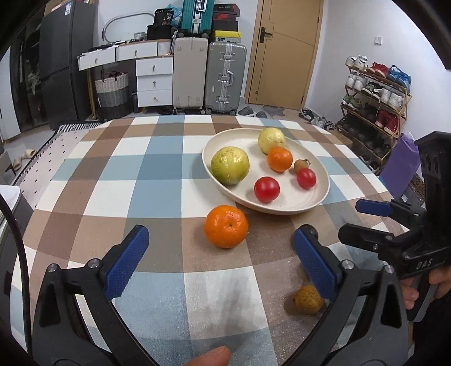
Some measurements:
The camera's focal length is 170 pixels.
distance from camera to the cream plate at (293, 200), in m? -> 0.252 meters
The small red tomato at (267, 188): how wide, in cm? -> 3.5 centimeters
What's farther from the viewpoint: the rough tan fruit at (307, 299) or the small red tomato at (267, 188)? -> the small red tomato
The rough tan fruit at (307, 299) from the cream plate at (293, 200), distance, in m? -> 0.160 meters
